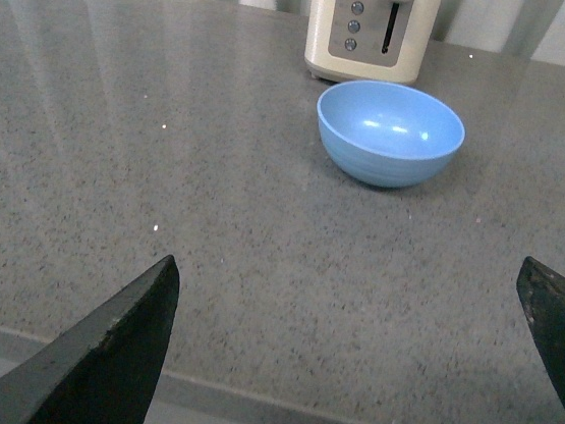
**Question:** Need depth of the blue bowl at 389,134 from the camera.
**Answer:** about 42.5 cm

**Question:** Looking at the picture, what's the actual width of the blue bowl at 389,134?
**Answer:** about 12.8 cm

